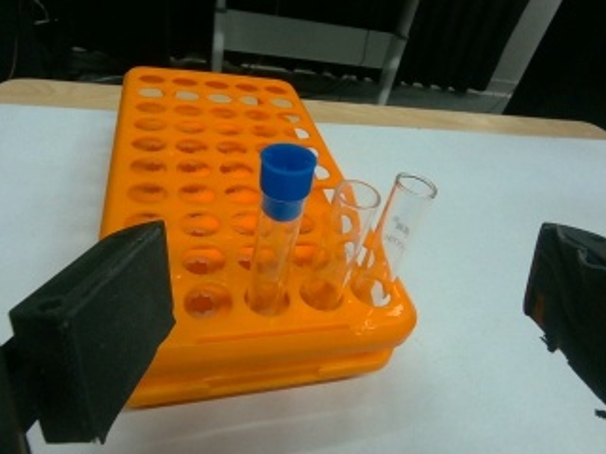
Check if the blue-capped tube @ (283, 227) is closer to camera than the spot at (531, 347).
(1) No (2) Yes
2
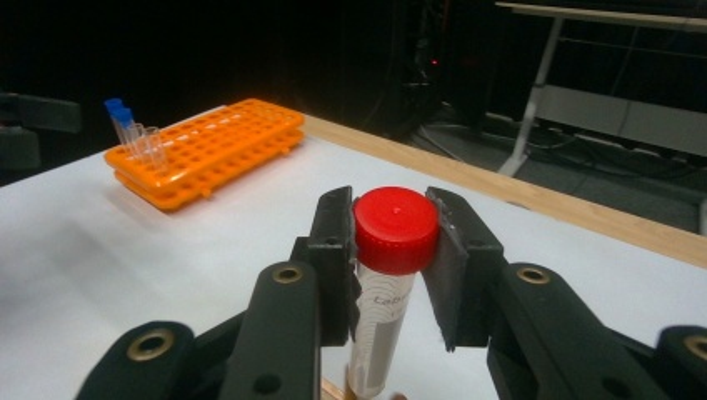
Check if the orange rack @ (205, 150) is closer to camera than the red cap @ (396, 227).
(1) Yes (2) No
2
